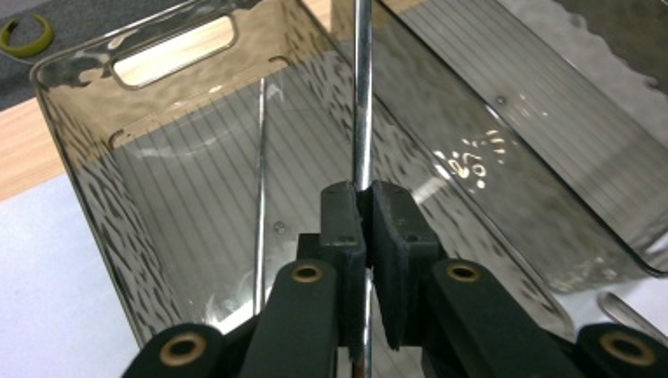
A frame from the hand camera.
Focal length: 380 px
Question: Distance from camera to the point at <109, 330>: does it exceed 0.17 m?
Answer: Yes

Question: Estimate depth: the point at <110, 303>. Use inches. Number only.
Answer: 8.9

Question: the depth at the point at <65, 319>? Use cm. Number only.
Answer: 22.2

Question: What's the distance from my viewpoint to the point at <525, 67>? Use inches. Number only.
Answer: 12.0

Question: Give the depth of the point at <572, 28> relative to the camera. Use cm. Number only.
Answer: 29.0

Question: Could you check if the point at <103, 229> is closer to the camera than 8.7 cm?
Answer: No

